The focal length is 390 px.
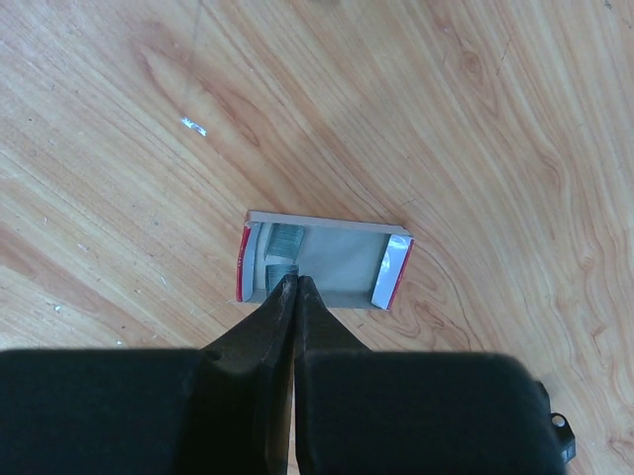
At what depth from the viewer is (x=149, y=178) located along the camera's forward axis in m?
0.140

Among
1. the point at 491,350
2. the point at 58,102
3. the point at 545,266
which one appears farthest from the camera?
the point at 491,350

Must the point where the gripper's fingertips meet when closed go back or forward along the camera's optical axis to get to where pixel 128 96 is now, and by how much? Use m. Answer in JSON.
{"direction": "back", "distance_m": 0.023}

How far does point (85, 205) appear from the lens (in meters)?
0.141

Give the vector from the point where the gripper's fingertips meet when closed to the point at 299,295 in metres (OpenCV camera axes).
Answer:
(0.002, -0.001, -0.029)

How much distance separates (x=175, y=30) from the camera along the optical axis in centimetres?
11.9

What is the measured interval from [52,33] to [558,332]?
0.262 m

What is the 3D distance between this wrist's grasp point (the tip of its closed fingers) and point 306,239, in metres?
0.020

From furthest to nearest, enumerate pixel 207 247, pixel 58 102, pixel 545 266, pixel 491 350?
pixel 491 350 → pixel 545 266 → pixel 207 247 → pixel 58 102

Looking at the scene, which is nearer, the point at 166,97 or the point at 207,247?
the point at 166,97

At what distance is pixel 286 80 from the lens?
0.427 ft

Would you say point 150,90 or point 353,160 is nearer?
point 150,90

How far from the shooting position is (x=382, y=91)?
13.7cm

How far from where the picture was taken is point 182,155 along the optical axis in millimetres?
138

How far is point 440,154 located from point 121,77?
11.7 centimetres

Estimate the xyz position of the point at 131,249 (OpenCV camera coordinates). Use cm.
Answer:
(-7.3, 0.6, 15.2)

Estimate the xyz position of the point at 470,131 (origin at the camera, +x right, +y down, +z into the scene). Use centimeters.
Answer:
(6.0, -4.0, 14.8)

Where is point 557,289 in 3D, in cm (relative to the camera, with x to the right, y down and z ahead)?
(12.5, 2.8, 19.6)

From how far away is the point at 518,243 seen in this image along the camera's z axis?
178 mm

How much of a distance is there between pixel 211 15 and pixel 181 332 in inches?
5.10

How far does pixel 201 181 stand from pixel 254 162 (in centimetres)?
2.1

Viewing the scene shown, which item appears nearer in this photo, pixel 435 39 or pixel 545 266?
pixel 435 39

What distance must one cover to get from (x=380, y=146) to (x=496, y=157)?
5.0 centimetres

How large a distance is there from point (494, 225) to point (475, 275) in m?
0.027

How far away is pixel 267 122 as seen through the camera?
0.136m

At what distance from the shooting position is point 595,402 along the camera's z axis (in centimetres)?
25.0

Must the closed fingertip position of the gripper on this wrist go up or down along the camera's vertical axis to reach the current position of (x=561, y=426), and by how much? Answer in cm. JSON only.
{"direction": "down", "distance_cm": 8.6}
